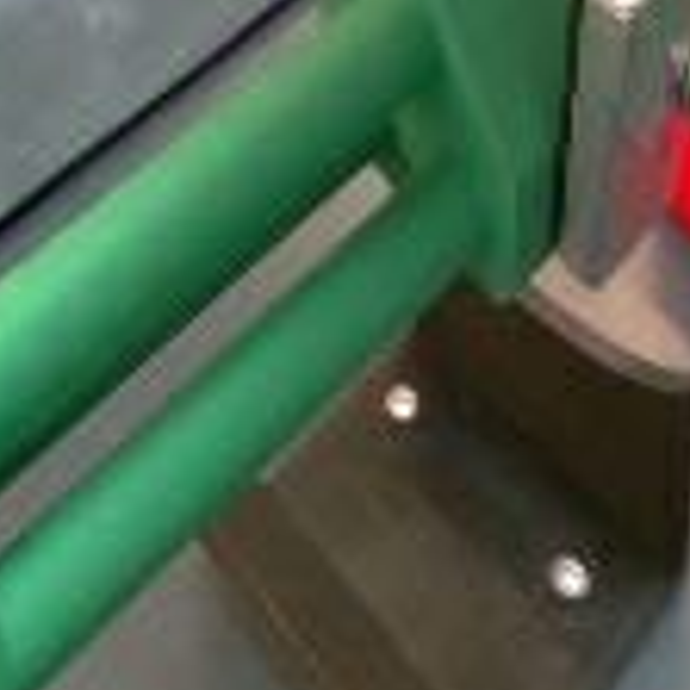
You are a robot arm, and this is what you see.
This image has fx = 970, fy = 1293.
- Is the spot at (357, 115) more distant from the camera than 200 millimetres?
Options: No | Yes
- No
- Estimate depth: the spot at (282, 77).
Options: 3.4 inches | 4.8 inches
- 4.8 inches
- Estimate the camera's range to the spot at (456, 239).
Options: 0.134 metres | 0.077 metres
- 0.134 metres
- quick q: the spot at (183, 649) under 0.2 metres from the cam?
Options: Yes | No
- No
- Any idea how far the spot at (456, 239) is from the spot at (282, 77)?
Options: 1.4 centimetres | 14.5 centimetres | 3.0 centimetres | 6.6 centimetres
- 3.0 centimetres
